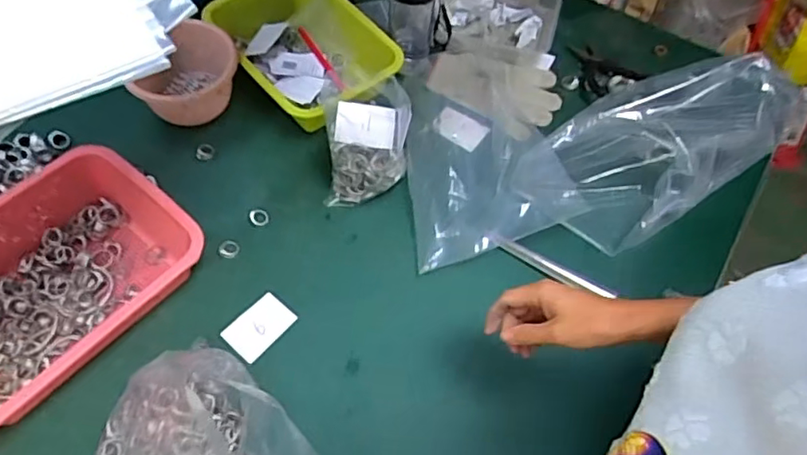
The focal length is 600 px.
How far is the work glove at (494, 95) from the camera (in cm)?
90.7
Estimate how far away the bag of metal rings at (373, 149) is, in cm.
77.0
